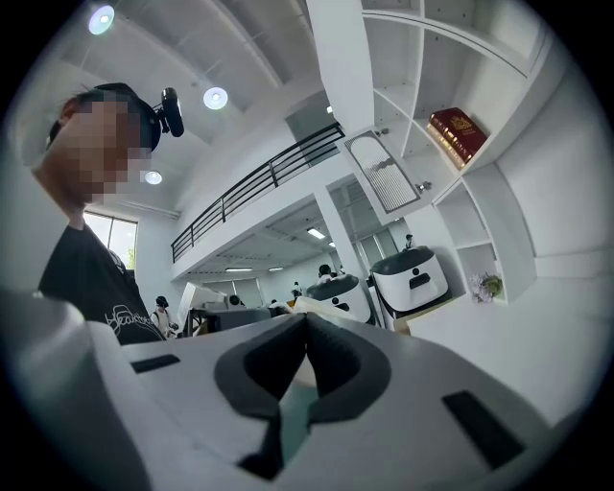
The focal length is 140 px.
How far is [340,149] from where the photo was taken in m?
0.821

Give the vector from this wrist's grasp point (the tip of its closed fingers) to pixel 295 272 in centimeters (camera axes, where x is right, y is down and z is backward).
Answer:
(-51.7, 117.3, -598.3)

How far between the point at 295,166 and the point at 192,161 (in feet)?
11.941

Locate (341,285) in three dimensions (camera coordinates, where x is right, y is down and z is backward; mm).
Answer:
(279, 341, -1155)

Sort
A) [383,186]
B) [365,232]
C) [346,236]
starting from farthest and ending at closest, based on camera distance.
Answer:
1. [365,232]
2. [346,236]
3. [383,186]

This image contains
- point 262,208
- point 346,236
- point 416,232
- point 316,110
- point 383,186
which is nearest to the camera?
point 383,186

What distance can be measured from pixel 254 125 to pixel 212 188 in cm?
204.1

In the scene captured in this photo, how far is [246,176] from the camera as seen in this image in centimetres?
296.5

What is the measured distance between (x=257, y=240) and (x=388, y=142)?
10.998ft

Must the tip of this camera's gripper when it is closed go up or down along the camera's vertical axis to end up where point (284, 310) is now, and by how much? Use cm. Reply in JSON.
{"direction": "down", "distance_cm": 2.5}

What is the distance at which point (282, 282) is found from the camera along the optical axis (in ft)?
20.389

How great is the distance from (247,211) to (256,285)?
187.57 inches

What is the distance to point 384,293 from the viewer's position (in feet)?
3.428

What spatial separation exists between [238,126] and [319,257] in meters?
5.315

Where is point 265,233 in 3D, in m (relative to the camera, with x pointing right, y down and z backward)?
(-0.983, -0.249, -3.307)

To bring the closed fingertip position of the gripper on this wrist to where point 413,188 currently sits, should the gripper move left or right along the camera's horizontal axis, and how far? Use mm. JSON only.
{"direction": "right", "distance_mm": 563}

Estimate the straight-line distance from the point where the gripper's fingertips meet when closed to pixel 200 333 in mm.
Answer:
165

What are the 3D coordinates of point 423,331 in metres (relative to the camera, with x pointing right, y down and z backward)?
(0.551, 0.414, -0.515)

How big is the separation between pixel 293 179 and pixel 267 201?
599 millimetres

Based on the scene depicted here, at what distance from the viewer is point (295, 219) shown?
330.8 centimetres

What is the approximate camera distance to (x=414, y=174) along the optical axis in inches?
25.04

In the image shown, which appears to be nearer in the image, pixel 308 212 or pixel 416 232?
pixel 416 232

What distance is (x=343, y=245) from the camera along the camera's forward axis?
188.9cm

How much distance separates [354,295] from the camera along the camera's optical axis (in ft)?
3.657

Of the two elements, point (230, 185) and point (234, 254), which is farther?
point (234, 254)

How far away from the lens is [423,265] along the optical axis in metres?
0.878

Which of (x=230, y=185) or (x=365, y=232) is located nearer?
(x=230, y=185)
